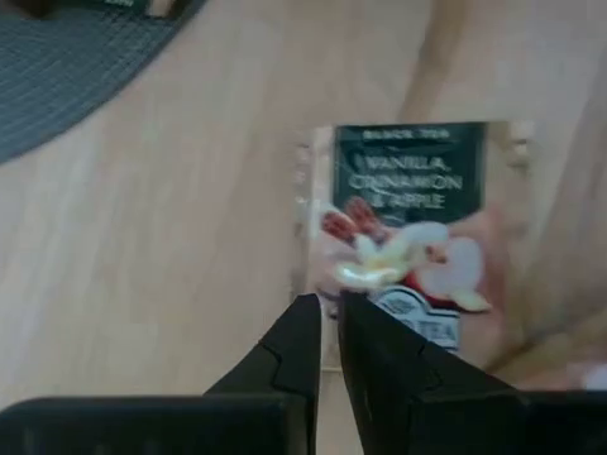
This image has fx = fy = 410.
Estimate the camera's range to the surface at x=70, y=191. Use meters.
0.163

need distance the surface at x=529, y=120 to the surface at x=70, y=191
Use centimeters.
16.5

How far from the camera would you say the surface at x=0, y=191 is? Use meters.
0.175

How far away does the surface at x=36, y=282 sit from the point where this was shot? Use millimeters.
165

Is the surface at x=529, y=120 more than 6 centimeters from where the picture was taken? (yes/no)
yes

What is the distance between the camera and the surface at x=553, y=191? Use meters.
0.113

